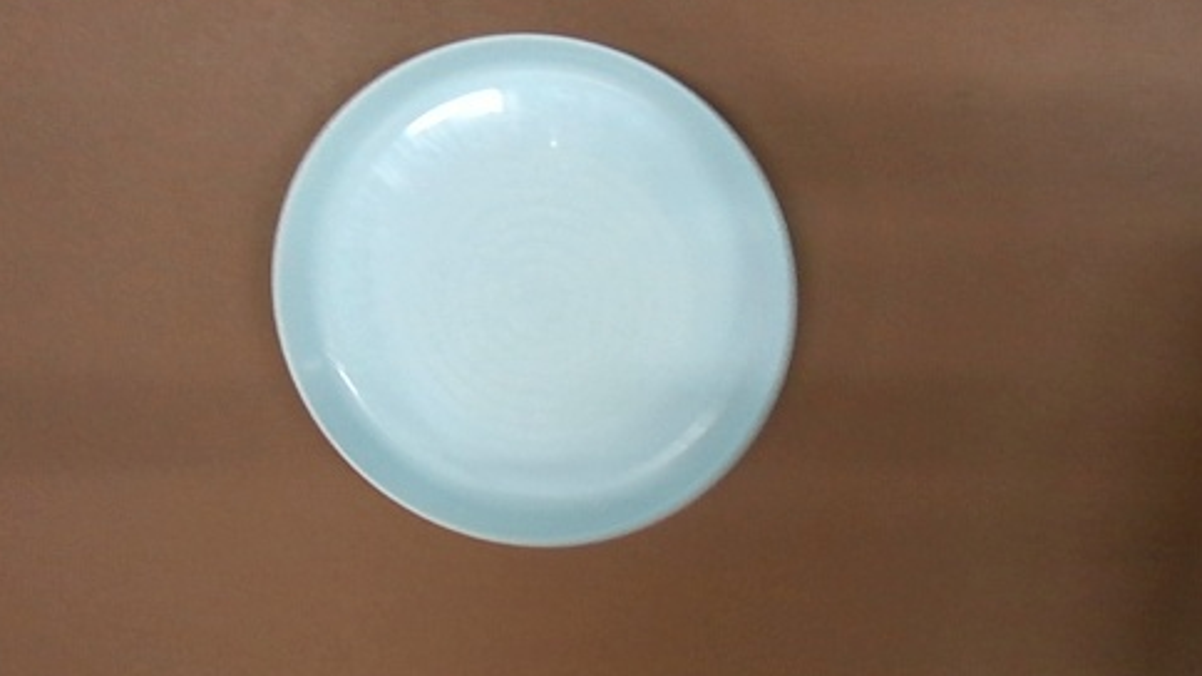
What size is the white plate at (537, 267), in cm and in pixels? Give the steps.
Physical size ≈ 18.5 cm
Edges: (274, 290), (793, 290)
Apparent size = 793 - 274 = 519 px
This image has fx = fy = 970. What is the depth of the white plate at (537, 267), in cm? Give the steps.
Depth = focal length · physical size / apparent size = 970 · 18.5 / 519 = 34.6 cm
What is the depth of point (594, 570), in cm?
40.6
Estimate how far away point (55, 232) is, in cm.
34.6
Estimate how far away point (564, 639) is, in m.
0.42
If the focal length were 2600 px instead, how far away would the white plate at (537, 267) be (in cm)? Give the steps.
Depth = focal length · physical size / apparent size = 2600 · 18.5 / 519 = 92.7 cm
